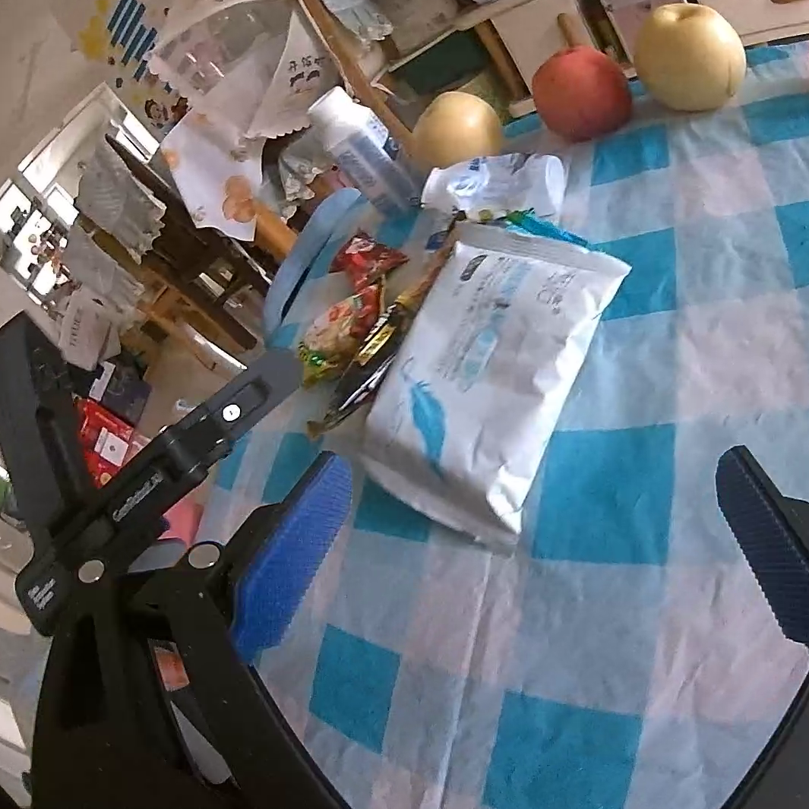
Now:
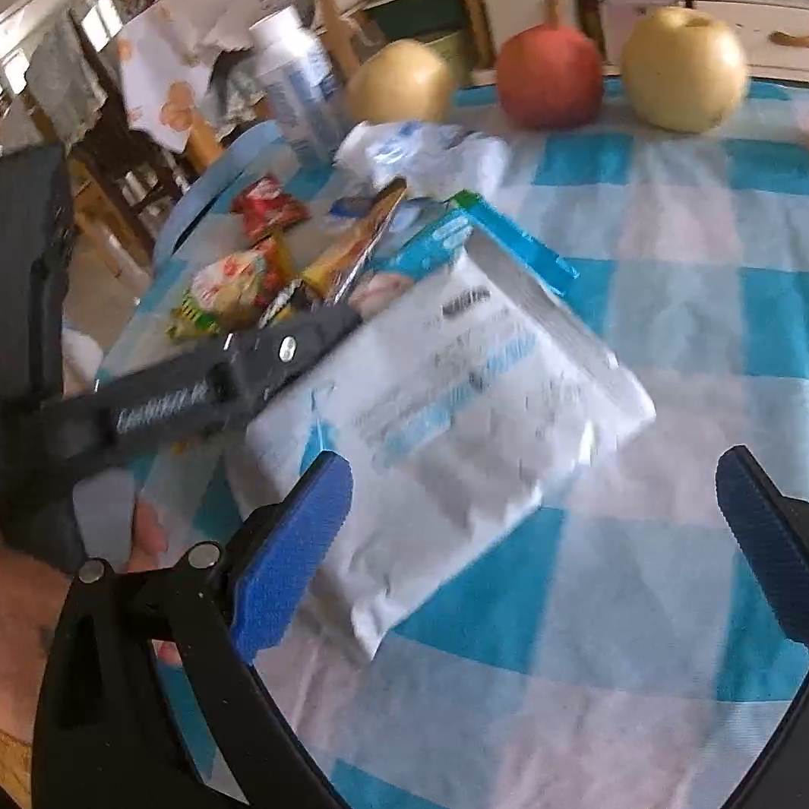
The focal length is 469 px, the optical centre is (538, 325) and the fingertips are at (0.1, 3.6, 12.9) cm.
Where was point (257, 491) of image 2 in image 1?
[388, 456]
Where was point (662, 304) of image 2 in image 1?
[717, 251]
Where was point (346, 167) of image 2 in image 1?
[432, 207]
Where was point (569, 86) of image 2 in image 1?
[599, 96]
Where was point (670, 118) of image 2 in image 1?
[690, 101]
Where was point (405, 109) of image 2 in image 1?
[467, 149]
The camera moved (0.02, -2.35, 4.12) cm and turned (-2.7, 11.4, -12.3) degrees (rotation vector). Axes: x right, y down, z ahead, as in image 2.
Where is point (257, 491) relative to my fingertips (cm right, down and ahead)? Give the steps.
In image 1: (388, 456)
Lens distortion: too large to triangulate
Depth ≈ 13.7 cm
Right of the camera ≈ -10.0 cm
Down from the camera ≈ 5.9 cm
From the fingertips = (right, down, depth) - fingertips = (-10.0, 5.9, 13.7) - (0.1, 3.6, 12.9) = (-10.1, 2.3, 0.8) cm
Between the fingers? no
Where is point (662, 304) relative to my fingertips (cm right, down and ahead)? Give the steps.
In image 1: (717, 251)
Lens distortion: small
With the camera's turn undone = (717, 251) rotated by (2.7, -11.4, 12.3) degrees = (631, 261)
Shift in y = 261 - 304 = -43 px
Pixels from centre = 261 - 325 = -64 px
Depth = (focal length · move down - pixels from centre · move ahead) / shift = (469 · (-2.35) - (-64) · 4.12) / (-43) = (-1102.15 - (-263.68)) / (-43) = -838.47 / (-43) = 19.5 cm
Right of the camera = (x - centre x) · depth / focal length = (662 - 538) · 19.5 / 469 = 5.2 cm
Down from the camera = (y - centre y) · depth / focal length = (304 - 325) · 19.5 / 469 = -0.9 cm
From the fingertips = (right, down, depth) - fingertips = (5.2, -0.9, 19.5) - (0.1, 3.6, 12.9) = (5.1, -4.5, 6.6) cm
Between the fingers? no
